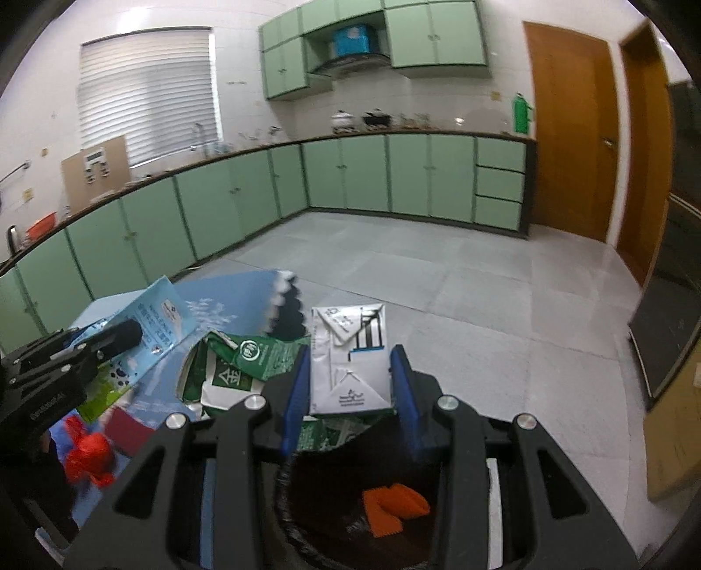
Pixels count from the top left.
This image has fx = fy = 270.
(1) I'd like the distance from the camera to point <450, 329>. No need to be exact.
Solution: About 1.0 m
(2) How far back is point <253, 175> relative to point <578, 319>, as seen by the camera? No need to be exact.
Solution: About 1.1 m
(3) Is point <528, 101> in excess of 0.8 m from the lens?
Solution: Yes
